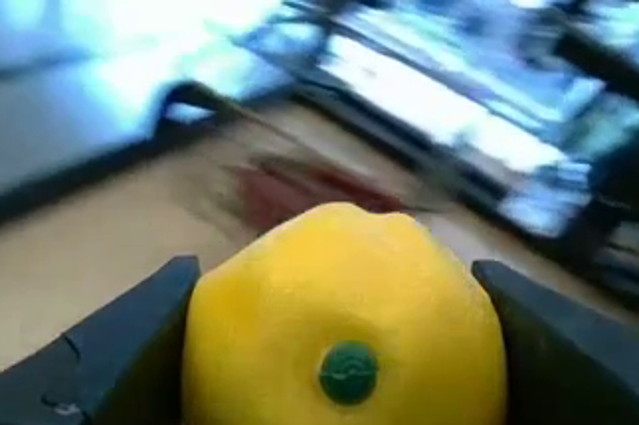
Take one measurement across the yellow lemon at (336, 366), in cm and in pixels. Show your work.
True size ~ 4.3 cm
Edge pixels: (184, 366), (505, 366)
Size in the image = 505 - 184 = 321 px
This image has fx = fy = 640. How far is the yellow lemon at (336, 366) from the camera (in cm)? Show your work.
Distance = focal length * true size / size in the image = 640 * 4.3 / 321 = 8.6 cm
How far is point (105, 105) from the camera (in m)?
2.347
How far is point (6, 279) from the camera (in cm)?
42.2
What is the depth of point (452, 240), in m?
0.648
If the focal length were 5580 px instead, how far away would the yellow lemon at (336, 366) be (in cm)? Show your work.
Distance = focal length * true size / size in the image = 5580 * 4.3 / 321 = 74.7 cm
